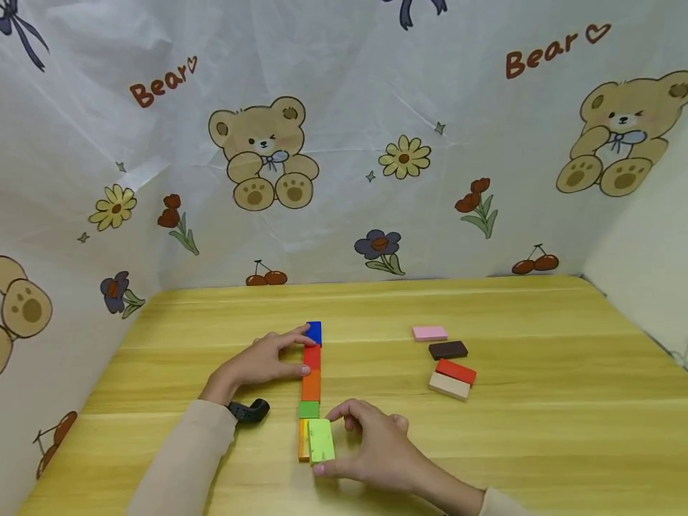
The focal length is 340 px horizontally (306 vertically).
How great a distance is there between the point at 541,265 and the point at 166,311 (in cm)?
85.2

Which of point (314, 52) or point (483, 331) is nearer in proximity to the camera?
point (314, 52)

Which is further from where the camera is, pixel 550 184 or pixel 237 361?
pixel 550 184

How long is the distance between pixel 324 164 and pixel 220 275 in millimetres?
369

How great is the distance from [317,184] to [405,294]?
32.8 cm

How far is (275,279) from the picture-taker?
0.77m

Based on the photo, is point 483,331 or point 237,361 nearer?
point 237,361

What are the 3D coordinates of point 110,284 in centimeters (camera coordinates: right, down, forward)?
(-43.4, 5.5, 59.1)

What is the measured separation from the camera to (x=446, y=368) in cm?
58.1

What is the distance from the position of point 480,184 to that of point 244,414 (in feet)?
1.99

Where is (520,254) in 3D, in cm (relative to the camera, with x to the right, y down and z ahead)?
(39.4, -0.9, 79.1)

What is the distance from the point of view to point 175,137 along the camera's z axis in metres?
0.58

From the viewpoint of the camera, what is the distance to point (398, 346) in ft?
2.07

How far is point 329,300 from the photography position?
2.439 feet

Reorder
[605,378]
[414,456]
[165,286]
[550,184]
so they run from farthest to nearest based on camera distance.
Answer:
[165,286], [550,184], [605,378], [414,456]

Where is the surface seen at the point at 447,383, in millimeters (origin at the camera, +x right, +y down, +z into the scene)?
(166, 225, 560)

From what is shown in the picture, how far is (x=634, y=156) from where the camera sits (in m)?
0.63

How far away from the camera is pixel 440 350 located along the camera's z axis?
617 mm

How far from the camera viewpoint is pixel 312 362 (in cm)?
59.7

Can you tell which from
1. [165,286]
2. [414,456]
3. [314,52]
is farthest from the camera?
[165,286]

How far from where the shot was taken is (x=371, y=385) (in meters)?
0.58

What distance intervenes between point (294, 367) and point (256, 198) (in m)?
0.36

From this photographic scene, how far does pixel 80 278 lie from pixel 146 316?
219 millimetres
